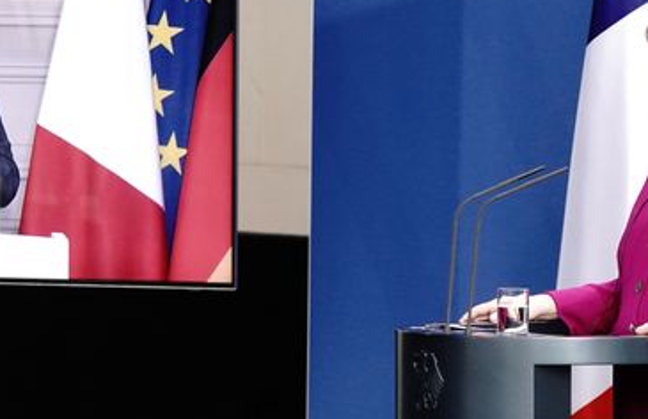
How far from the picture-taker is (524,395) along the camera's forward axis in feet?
22.4

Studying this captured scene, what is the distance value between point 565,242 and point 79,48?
1.09 m

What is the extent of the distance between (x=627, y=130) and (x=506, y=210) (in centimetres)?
150

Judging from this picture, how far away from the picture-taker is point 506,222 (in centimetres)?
1055

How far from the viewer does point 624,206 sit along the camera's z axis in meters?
9.02

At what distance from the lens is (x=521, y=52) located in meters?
10.6

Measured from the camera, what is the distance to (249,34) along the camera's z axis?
12302 millimetres

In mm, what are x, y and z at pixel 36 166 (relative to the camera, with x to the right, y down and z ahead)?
(-592, -90, 9228)

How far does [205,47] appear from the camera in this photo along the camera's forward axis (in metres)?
9.31

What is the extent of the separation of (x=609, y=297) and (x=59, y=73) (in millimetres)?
2245

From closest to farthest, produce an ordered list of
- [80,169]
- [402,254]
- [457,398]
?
[457,398], [80,169], [402,254]

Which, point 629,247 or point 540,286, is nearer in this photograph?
point 629,247

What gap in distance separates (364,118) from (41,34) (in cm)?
209

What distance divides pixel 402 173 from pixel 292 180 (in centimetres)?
109

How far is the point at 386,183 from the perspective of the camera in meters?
11.2

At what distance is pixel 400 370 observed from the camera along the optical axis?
24.4 feet

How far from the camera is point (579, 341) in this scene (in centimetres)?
663

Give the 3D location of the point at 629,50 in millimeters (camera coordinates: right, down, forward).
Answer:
(617, -321, 9071)

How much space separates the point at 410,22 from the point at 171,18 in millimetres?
1825

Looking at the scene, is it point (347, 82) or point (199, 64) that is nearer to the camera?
point (199, 64)

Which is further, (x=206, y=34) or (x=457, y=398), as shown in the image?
(x=206, y=34)

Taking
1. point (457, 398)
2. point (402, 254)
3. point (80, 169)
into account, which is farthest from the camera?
point (402, 254)

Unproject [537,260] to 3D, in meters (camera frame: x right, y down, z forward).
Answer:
(0.50, 0.12, 10.43)
